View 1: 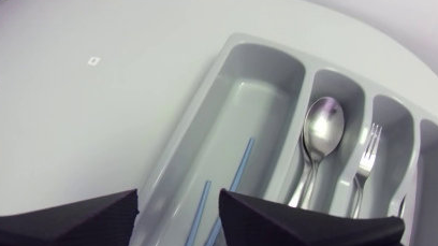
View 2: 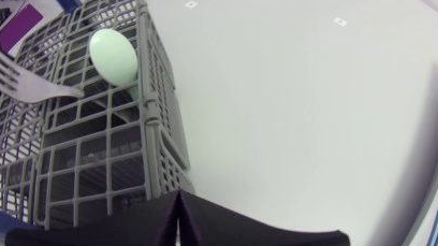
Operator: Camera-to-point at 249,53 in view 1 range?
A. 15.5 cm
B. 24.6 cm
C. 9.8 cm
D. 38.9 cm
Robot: B
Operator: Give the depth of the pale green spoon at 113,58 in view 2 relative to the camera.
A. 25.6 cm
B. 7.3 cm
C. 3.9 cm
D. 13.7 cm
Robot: D
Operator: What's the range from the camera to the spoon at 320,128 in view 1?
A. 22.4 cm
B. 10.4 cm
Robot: A
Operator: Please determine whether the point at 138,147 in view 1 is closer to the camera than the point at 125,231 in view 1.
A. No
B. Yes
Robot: A
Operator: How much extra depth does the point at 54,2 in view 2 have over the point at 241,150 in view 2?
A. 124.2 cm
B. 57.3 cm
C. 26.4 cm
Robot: C
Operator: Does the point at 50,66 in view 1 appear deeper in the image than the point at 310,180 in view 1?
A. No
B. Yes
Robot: B
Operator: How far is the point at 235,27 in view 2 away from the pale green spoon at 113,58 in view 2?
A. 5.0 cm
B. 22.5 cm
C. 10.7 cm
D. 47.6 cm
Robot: B
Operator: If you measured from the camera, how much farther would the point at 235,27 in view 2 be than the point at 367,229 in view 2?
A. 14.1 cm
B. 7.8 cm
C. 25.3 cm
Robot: A
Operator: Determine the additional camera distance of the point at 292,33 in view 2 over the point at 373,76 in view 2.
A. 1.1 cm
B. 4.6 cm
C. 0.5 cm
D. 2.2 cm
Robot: B
